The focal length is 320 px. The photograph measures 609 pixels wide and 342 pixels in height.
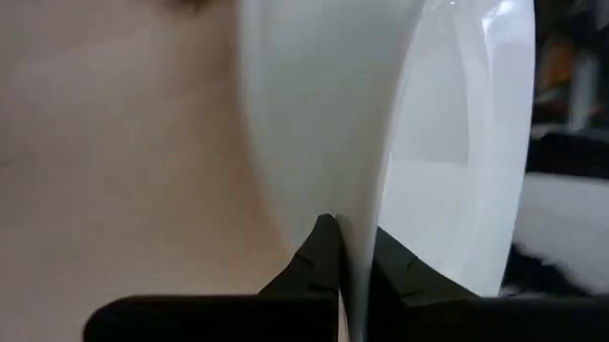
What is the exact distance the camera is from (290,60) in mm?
134

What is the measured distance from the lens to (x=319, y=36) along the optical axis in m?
0.133

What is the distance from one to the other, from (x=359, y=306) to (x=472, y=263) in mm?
150

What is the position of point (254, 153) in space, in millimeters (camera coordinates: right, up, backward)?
(-22, 8, -140)

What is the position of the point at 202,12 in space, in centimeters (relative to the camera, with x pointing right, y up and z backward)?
(-3.6, 5.7, -11.3)

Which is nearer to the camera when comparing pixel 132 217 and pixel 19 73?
pixel 19 73

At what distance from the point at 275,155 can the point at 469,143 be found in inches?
4.75

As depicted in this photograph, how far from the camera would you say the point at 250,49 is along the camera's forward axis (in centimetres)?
12.9

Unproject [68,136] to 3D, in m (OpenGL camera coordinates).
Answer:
(-0.065, 0.009, -0.088)

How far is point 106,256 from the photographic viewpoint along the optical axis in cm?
9.9

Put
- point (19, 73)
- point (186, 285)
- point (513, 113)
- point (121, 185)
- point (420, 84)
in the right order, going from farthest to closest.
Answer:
1. point (513, 113)
2. point (420, 84)
3. point (186, 285)
4. point (121, 185)
5. point (19, 73)

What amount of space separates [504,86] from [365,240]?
0.538 ft

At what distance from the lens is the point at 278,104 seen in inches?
5.35

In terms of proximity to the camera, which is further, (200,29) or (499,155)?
(499,155)

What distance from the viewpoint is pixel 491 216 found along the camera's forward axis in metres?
0.200

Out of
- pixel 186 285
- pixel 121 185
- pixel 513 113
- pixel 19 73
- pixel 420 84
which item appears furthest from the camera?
pixel 513 113

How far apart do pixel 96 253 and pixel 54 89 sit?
0.049m

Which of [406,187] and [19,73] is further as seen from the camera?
[406,187]

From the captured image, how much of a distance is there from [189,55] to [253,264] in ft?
0.311

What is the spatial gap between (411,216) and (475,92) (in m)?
0.083

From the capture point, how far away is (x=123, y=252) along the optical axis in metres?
0.103

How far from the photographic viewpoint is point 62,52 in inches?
3.31

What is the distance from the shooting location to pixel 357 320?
0.079 meters
